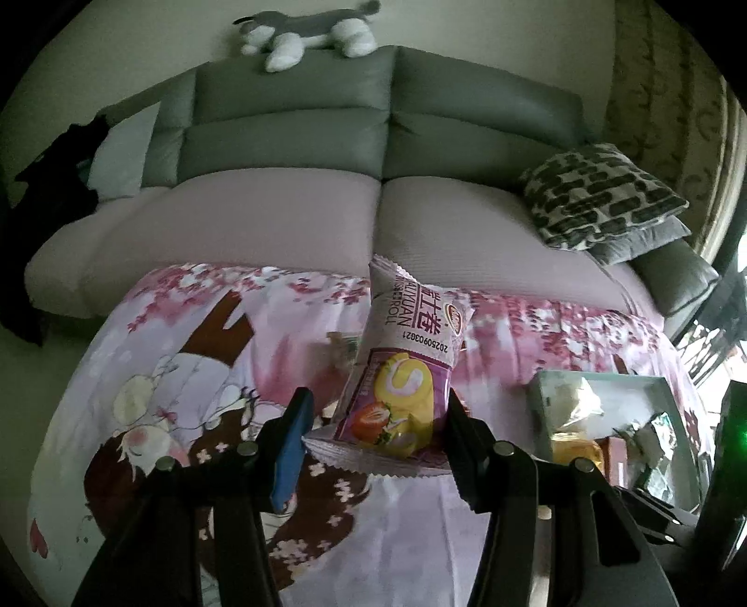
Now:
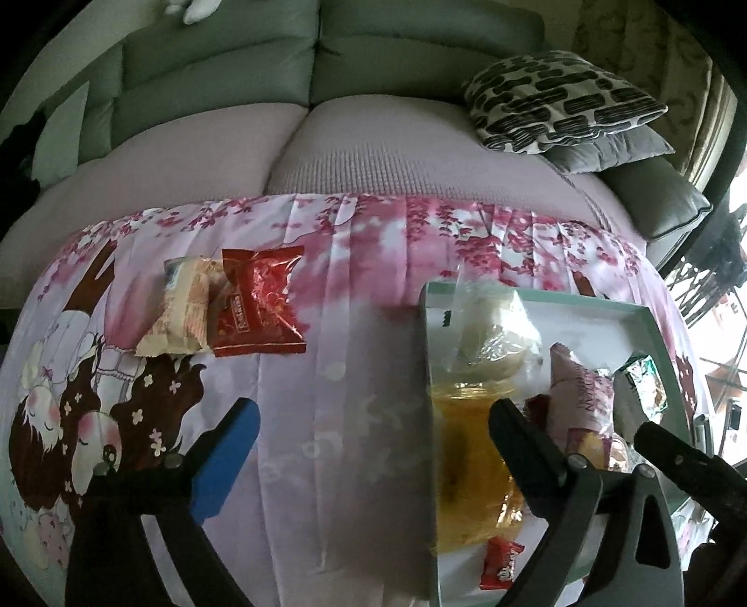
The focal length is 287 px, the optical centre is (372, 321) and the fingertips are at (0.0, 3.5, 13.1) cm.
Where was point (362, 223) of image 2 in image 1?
[481, 319]
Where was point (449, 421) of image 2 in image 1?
[562, 455]
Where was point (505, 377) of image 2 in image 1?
[582, 430]
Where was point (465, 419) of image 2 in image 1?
[571, 453]
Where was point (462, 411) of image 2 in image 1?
[567, 449]
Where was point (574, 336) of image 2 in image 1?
[615, 402]
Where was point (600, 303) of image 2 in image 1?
[632, 378]
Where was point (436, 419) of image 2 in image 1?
[554, 454]
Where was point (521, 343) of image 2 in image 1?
[589, 409]
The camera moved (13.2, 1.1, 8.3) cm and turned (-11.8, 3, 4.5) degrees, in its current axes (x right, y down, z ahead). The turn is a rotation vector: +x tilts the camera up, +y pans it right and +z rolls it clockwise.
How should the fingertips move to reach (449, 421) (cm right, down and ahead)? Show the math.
Match in image 1: (562, 455)
Lens distortion: too large to triangulate
Estimated depth ≈ 15.3 cm
Right of the camera ≈ 4.4 cm
Down from the camera ≈ 5.7 cm
Offset = (right, down, depth) - fingertips = (4.4, 5.7, 15.3) - (0.0, 3.5, 13.1) = (4.4, 2.2, 2.2) cm
Would closing now pinch that exact spot? no
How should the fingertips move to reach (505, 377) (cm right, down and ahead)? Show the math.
Match in image 1: (582, 430)
Lens distortion: too large to triangulate
Estimated depth ≈ 16.9 cm
Right of the camera ≈ 8.6 cm
Down from the camera ≈ 3.6 cm
Offset = (right, down, depth) - fingertips = (8.6, 3.6, 16.9) - (0.0, 3.5, 13.1) = (8.6, 0.1, 3.8) cm
Would closing now pinch that exact spot? no
